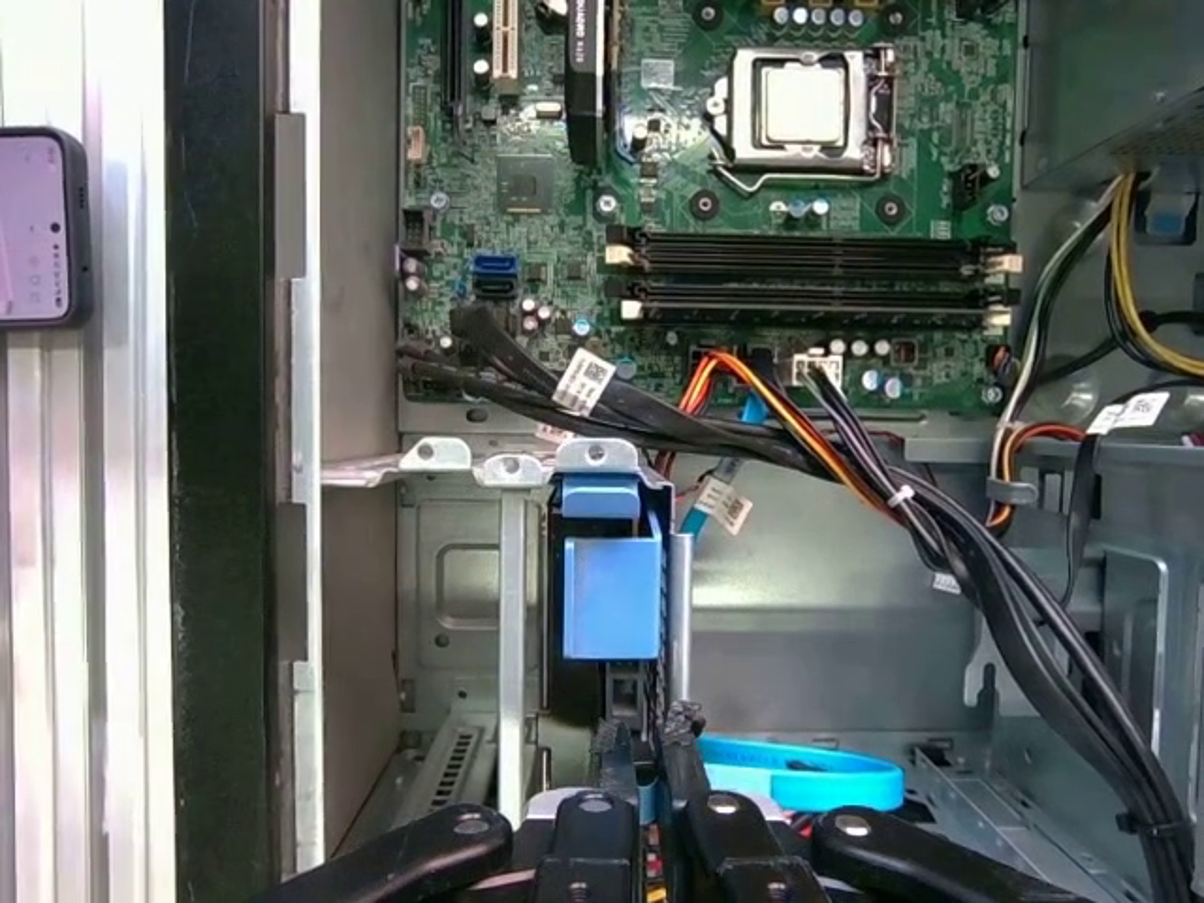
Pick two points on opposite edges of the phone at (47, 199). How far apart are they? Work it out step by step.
Real size ≈ 7.8 cm
Edge pixels: (47, 128), (47, 326)
Size in pixels = 326 - 128 = 198 px
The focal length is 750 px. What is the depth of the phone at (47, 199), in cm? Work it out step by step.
Depth = focal length · real size / size in pixels = 750 · 7.8 / 198 = 29.5 cm
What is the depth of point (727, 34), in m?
0.292
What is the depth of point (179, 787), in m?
0.143
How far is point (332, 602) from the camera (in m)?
0.227
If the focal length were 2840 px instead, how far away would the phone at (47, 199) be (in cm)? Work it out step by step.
Depth = focal length · real size / size in pixels = 2840 · 7.8 / 198 = 111.9 cm
